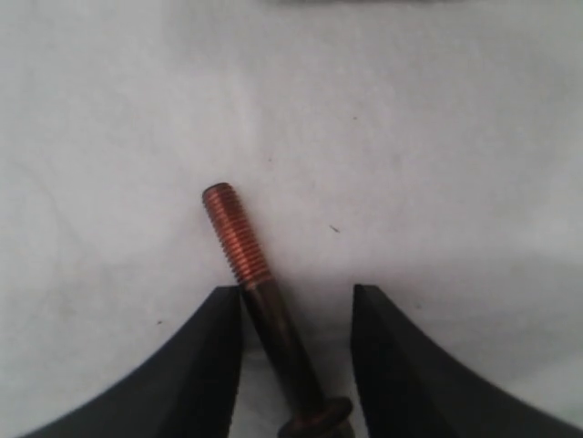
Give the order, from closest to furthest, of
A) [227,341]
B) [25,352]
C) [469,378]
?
[469,378], [227,341], [25,352]

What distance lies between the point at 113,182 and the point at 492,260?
0.386 ft

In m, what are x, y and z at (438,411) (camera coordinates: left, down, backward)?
(-0.021, 0.030, -0.064)

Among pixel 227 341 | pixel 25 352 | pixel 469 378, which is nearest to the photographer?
pixel 469 378

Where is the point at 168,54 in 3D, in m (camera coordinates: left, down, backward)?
(0.038, -0.045, -0.140)

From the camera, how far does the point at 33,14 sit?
13.8cm

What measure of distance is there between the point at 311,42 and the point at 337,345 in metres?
0.09

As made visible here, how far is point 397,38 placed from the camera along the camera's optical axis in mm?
145

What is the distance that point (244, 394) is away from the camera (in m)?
0.13

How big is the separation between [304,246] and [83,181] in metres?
0.07

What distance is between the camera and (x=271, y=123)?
0.14 m

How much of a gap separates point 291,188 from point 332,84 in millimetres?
36

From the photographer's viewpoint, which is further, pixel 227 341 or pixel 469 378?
pixel 227 341

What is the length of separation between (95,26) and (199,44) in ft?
0.10

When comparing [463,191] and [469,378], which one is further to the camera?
[463,191]

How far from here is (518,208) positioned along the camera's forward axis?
0.466ft

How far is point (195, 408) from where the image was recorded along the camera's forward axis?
0.07m

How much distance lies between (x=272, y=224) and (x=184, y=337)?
0.176 feet

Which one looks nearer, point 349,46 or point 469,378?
point 469,378

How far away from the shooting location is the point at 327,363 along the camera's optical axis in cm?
13.2

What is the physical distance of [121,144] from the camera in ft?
0.45

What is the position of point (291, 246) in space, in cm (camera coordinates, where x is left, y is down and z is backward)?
(0.0, 1.4, -13.6)

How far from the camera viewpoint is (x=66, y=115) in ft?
0.45
